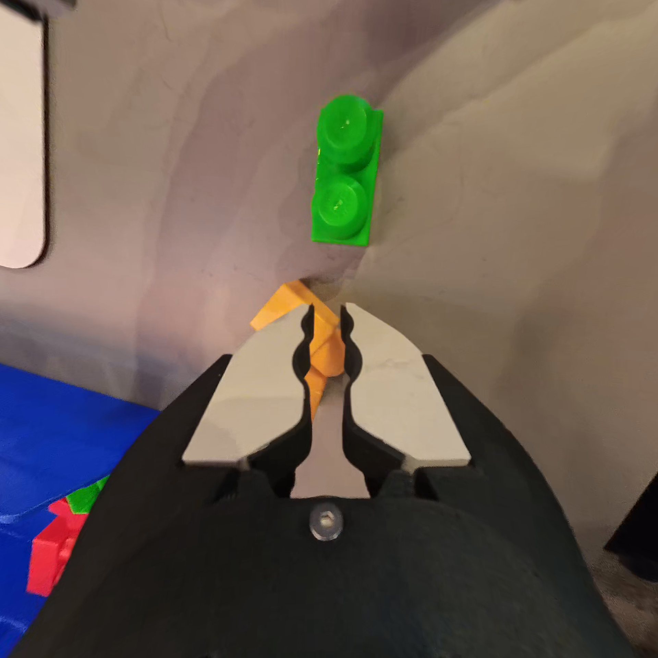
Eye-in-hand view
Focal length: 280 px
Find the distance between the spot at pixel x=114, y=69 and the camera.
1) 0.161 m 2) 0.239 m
1) 0.161 m
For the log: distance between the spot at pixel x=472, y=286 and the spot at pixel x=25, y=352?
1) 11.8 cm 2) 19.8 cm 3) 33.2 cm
3) 33.2 cm
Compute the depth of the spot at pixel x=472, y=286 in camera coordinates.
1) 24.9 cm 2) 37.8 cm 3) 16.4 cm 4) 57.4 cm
3) 16.4 cm
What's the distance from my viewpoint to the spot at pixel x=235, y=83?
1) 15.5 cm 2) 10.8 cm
1) 15.5 cm
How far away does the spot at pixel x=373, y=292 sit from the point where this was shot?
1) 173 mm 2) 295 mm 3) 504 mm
1) 173 mm
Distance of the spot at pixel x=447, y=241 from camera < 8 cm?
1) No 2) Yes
1) No
